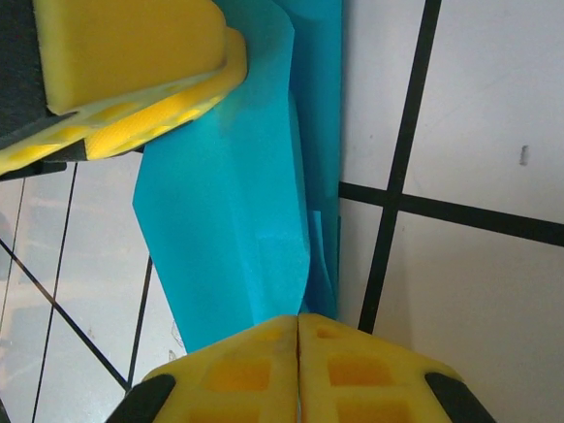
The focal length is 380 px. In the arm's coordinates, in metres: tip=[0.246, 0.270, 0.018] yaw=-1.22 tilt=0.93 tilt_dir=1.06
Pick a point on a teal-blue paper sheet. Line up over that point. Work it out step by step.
Teal-blue paper sheet: pixel (233, 210)
Where the gripper would land: (320, 331)
Error right in the picture ≈ -0.026 m
Error up in the picture ≈ 0.034 m
Picture right, in the arm's axes = (cos(yaw), sin(yaw)) = (cos(-1.22), sin(-1.22)) = (0.344, -0.939)
Picture up, in the arm's axes = (-sin(yaw), cos(yaw)) = (0.939, 0.344)
Move = error right · picture right + error up · picture up = -0.026 · (0.344, -0.939) + 0.034 · (0.939, 0.344) = (0.023, 0.036) m
New position = tip + move = (0.246, 0.270) + (0.023, 0.036) = (0.269, 0.306) m
Length of the move = √(0.023² + 0.036²) = 0.043 m
Lined up before the move (within 0.02 m)? 0.043 ≥ 0.02, so no
